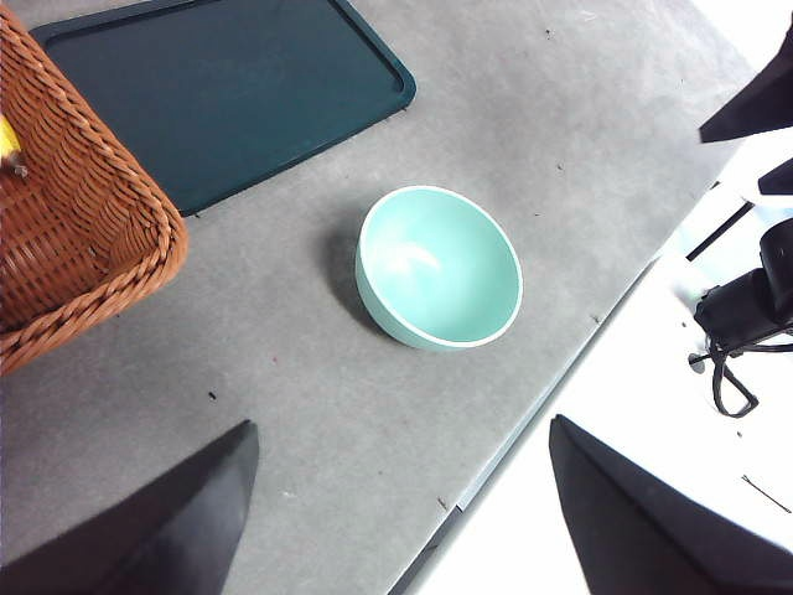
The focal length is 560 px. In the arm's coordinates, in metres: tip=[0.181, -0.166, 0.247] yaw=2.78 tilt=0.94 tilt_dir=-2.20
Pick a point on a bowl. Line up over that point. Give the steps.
Bowl: at (439, 278)
Where the gripper would land: (263, 553)
Offset right in the image ≈ 0.105 m
Offset up in the image ≈ 0.196 m
Image right, in the arm's axes = (cos(yaw), sin(yaw)) = (cos(2.78), sin(2.78)) = (-0.935, 0.354)
Image up, in the arm's axes = (-sin(yaw), cos(yaw)) = (-0.354, -0.935)
Move = offset right * image right + offset up * image up = 0.105 * (-0.935, 0.354) + 0.196 * (-0.354, -0.935) = (-0.168, -0.146) m
Target = tip + move = (0.181, -0.166) + (-0.168, -0.146) = (0.013, -0.312) m
Distance to move = sqrt((-0.168)^2 + (-0.146)^2) = 0.223 m
Lined up before the move (within 0.02 m)? 0.223 >= 0.02, so no
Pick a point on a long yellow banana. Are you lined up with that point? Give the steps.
Long yellow banana: at (13, 158)
Where the gripper would land: (263, 553)
Offset right in the image ≈ -0.163 m
Offset up in the image ≈ 0.179 m
Image right, in the arm's axes = (cos(yaw), sin(yaw)) = (cos(2.78), sin(2.78)) = (-0.935, 0.354)
Image up, in the arm's axes = (-sin(yaw), cos(yaw)) = (-0.354, -0.935)
Move = offset right * image right + offset up * image up = -0.163 * (-0.935, 0.354) + 0.179 * (-0.354, -0.935) = (0.089, -0.225) m
Target = tip + move = (0.181, -0.166) + (0.089, -0.225) = (0.270, -0.391) m
Distance to move = sqrt(0.089^2 + (-0.225)^2) = 0.242 m
Lined up (within 0.02 m)? 0.242 >= 0.02, so no
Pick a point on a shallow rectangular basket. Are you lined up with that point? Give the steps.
Shallow rectangular basket: at (92, 236)
Where the gripper would land: (263, 553)
Offset right in the image ≈ -0.123 m
Offset up in the image ≈ 0.160 m
Image right, in the arm's axes = (cos(yaw), sin(yaw)) = (cos(2.78), sin(2.78)) = (-0.935, 0.354)
Image up, in the arm's axes = (-sin(yaw), cos(yaw)) = (-0.354, -0.935)
Move = offset right * image right + offset up * image up = -0.123 * (-0.935, 0.354) + 0.160 * (-0.354, -0.935) = (0.058, -0.193) m
Target = tip + move = (0.181, -0.166) + (0.058, -0.193) = (0.239, -0.359) m
Distance to move = sqrt(0.058^2 + (-0.193)^2) = 0.202 m
Lined up (within 0.02 m)? 0.202 >= 0.02, so no
